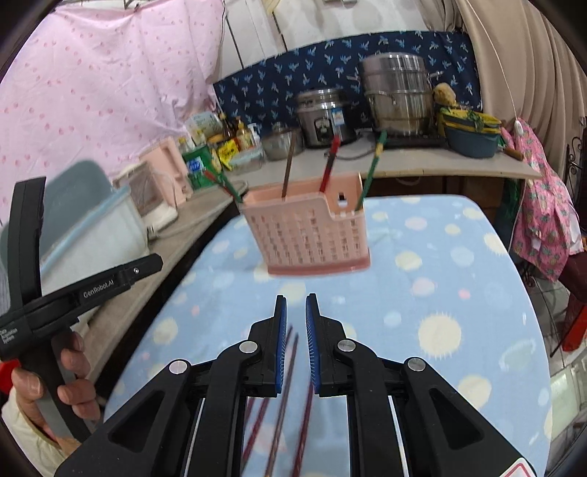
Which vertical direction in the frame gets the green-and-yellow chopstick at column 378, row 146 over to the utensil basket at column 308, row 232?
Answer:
down
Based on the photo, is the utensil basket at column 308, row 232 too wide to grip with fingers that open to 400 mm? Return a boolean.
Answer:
false
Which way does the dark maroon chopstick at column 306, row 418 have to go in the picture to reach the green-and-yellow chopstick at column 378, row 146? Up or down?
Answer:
up
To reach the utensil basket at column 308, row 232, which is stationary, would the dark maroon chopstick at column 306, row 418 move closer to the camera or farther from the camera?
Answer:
farther
